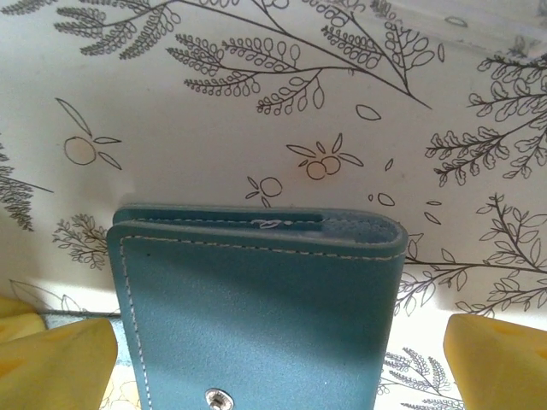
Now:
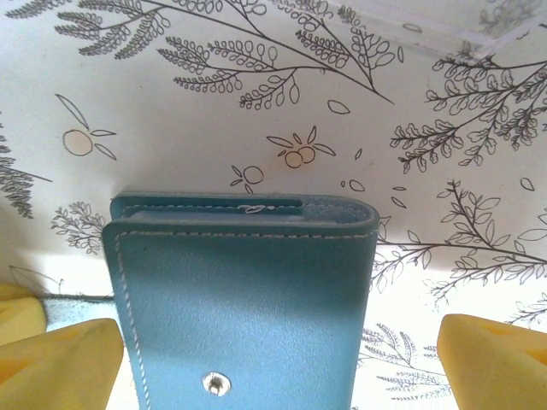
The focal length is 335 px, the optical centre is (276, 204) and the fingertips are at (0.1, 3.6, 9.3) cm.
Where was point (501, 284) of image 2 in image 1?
[544, 308]
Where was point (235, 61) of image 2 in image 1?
[252, 60]
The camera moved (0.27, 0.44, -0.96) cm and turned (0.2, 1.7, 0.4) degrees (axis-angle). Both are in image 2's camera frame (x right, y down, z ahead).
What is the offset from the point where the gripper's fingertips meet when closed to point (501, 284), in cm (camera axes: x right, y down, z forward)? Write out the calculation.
In image 1: (544, 308)
Lens distortion: small
With the camera's turn undone = (544, 308) rotated by (-0.2, -1.7, -0.4) degrees = (529, 305)
Parallax in x = 529 − 501 = 28 px
Pixels from centre = 529 − 276 = 253 px
Depth = (focal length × move right − pixels from centre × move ahead) / parallax = (335 × 0.27 − 253 × (-0.96)) / 28 = (90.45 − (-242.88)) / 28 = 333.33 / 28 = 11.9 cm
Right of the camera = (x − centre x) × depth / focal length = (501 − 276) × 11.9 / 335 = 8.0 cm
Down from the camera = (y − centre y) × depth / focal length = (284 − 204) × 11.9 / 335 = 2.8 cm
Offset = (right, down, depth) − fingertips = (8.0, 2.8, 11.9) − (0.1, 3.6, 9.3) = (7.9, -0.8, 2.6) cm
Would closing now pinch that exact spot? no
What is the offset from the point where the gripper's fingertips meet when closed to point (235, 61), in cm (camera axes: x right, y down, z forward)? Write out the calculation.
In image 1: (252, 60)
Lens distortion: small
With the camera's turn undone = (252, 60) rotated by (-0.2, -1.7, -0.4) degrees = (241, 61)
Parallax in x = 241 − 235 = 6 px, too small to triangulate
Depth ≈ 8.7 cm
Right of the camera = (x − centre x) × depth / focal length = (235 − 276) × 8.7 / 335 = -1.1 cm
Down from the camera = (y − centre y) × depth / focal length = (61 − 204) × 8.7 / 335 = -3.7 cm
Offset = (right, down, depth) − fingertips = (-1.1, -3.7, 8.7) − (0.1, 3.6, 9.3) = (-1.2, -7.3, -0.6) cm
Would closing now pinch that exact spot? no
